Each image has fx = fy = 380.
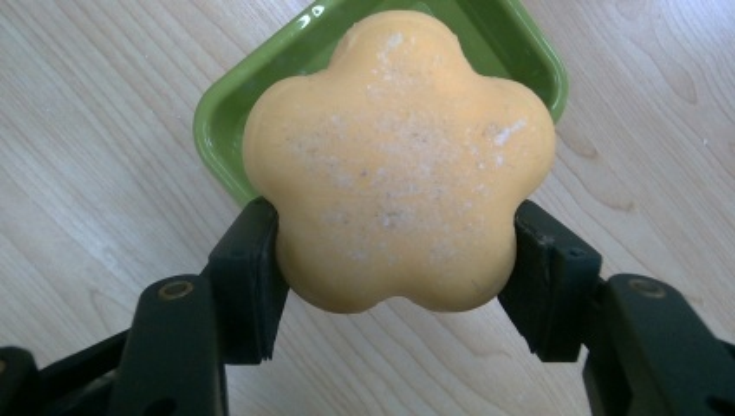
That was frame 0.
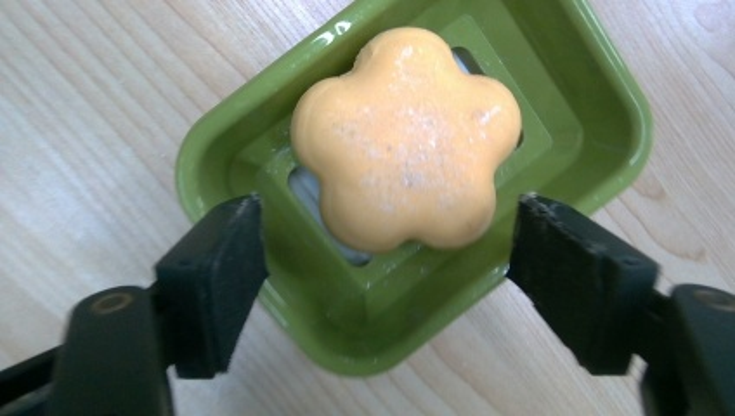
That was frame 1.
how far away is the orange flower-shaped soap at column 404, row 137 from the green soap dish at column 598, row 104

Approx. 0.073m.

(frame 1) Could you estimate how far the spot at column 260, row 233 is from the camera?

Approx. 0.086m.

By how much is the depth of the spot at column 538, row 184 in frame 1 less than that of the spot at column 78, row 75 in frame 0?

0.037m.

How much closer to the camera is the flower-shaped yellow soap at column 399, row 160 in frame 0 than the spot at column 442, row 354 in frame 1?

0.084m.

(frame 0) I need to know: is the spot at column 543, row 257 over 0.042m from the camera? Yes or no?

Yes.

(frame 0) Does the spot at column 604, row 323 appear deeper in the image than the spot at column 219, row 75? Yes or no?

No.

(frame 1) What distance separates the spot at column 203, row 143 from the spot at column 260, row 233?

Approx. 0.034m.

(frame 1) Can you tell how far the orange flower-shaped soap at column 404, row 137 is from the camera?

Approx. 0.079m.

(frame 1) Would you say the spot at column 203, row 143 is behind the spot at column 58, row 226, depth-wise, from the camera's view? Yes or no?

No.

